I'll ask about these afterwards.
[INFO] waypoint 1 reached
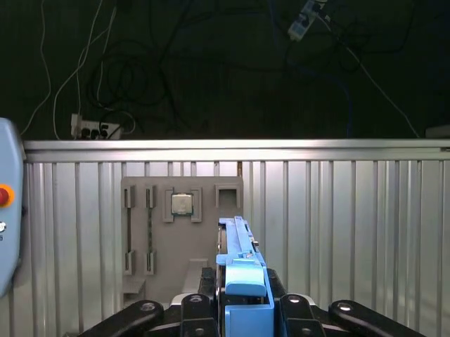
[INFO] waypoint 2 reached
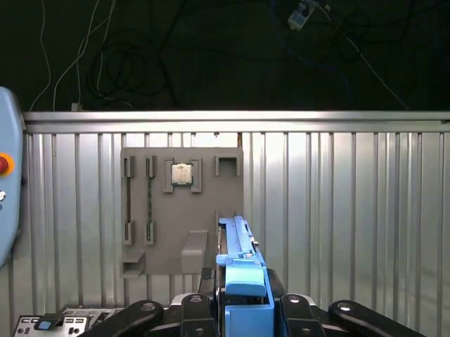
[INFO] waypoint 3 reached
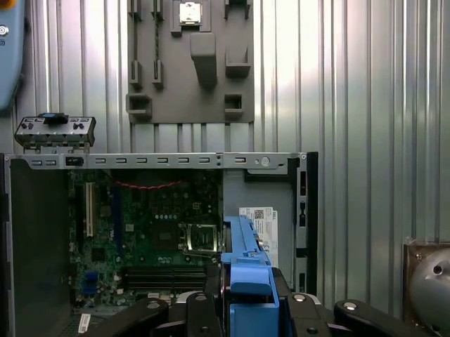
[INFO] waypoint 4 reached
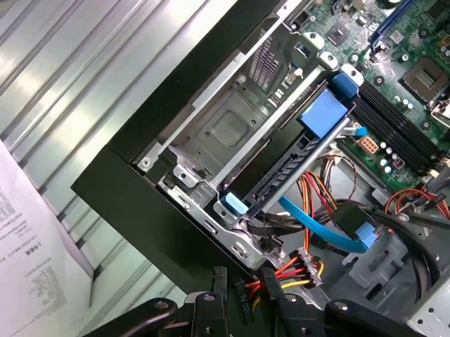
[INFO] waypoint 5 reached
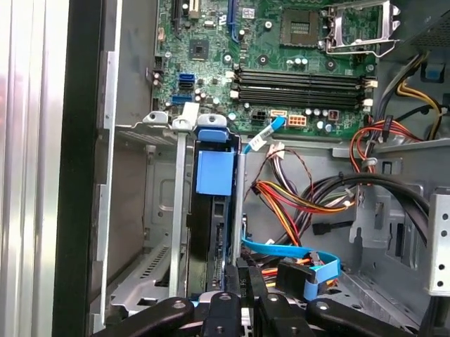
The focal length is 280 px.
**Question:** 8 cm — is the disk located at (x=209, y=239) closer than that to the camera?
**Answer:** No

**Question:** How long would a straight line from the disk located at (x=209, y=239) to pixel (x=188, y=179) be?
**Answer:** Just about 4.0 cm.

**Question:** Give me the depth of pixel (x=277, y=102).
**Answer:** About 30.5 cm from the camera.

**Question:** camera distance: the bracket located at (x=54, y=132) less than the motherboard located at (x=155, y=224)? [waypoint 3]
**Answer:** Yes

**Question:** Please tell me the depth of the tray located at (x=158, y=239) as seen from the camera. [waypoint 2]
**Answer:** That's 46.9 cm.

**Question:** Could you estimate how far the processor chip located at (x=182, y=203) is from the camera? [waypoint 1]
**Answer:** Around 45.6 cm.

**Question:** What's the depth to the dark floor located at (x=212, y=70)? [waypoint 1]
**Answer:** It's roughly 127.0 cm from the lens.

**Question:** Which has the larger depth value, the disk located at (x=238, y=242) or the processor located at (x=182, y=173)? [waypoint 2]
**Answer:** That would be the processor.

